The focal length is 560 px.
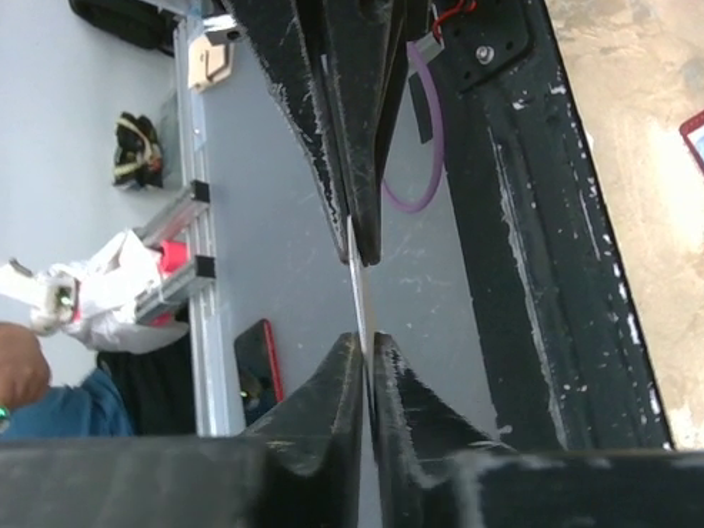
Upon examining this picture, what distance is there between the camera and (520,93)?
1.313 feet

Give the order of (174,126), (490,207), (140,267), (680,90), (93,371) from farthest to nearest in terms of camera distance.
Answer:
(174,126)
(93,371)
(140,267)
(490,207)
(680,90)

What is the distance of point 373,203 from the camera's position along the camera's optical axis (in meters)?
0.168

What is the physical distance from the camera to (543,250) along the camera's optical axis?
14.69 inches

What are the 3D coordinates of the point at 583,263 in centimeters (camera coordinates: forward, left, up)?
(35.2, -14.7, 0.0)

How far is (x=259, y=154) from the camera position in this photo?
2.225ft

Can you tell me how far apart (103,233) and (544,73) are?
7.763 ft

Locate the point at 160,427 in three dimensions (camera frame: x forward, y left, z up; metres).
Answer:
(0.963, 0.326, -0.279)

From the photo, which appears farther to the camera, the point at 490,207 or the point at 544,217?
the point at 490,207

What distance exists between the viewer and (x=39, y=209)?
90.24 inches

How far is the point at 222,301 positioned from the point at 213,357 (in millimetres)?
73

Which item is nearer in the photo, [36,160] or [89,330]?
[89,330]

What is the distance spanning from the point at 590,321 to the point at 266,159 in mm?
436

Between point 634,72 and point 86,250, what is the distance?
2393 millimetres

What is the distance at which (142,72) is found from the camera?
2.752 metres

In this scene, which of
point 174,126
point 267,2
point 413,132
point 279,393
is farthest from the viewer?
point 174,126

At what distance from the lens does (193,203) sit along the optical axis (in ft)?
2.515

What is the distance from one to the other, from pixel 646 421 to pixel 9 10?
292.6cm

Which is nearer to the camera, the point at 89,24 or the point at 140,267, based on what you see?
the point at 140,267

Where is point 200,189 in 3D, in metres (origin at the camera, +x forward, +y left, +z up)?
(0.766, 0.204, 0.101)

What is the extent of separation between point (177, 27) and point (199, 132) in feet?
0.756

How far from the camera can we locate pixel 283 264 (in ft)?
2.022

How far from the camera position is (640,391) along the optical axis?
0.317 meters
